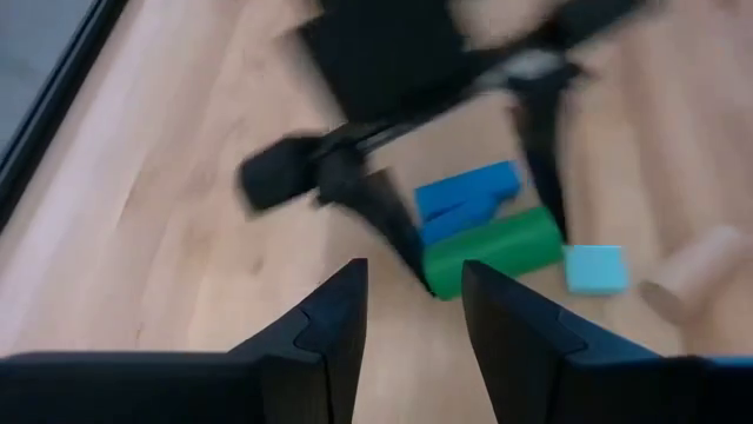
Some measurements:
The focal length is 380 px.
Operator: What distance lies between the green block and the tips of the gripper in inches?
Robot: 3.1 inches
